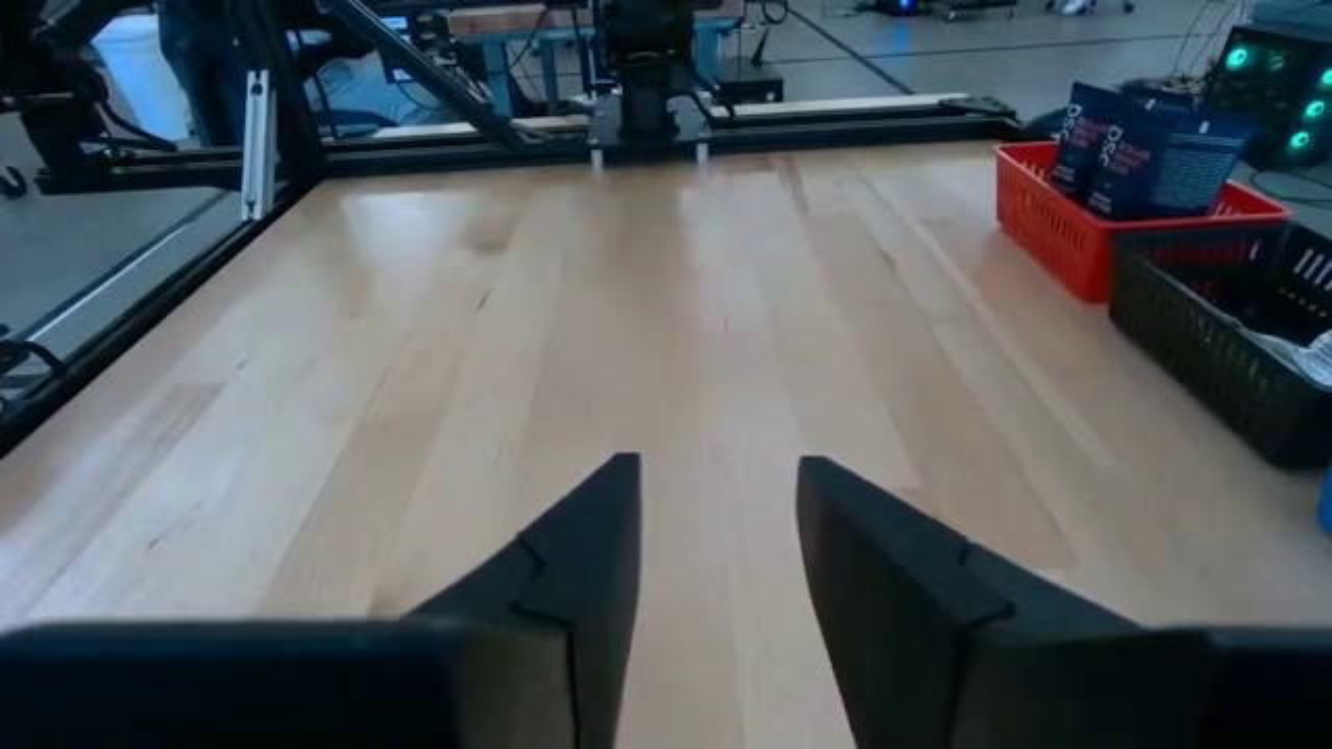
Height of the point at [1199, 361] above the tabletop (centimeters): 2
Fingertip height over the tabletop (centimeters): 14
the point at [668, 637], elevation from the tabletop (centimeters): 0
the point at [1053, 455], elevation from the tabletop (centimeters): 0
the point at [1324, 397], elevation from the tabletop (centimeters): 5
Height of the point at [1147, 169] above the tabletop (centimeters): 7
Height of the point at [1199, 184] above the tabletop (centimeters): 7
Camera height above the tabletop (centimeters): 22
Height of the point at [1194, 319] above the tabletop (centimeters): 4
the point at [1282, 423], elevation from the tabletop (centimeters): 3
